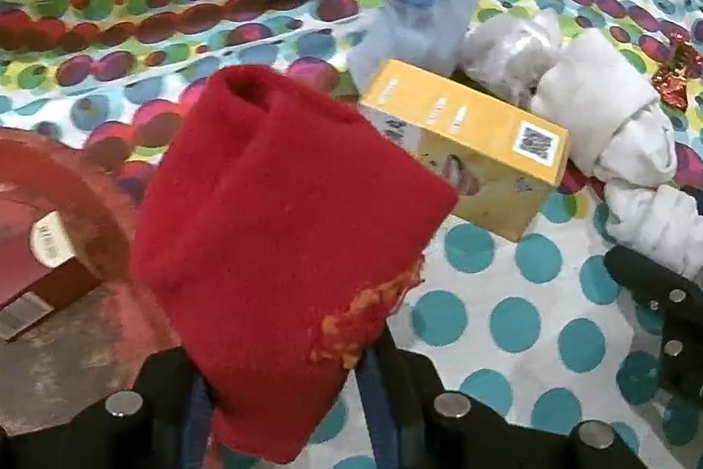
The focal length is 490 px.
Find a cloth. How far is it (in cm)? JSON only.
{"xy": [284, 225], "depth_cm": 8.0}
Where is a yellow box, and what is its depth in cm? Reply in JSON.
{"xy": [504, 157], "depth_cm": 17.1}
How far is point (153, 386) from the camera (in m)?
0.083
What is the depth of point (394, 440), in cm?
6.9
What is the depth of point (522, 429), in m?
0.071
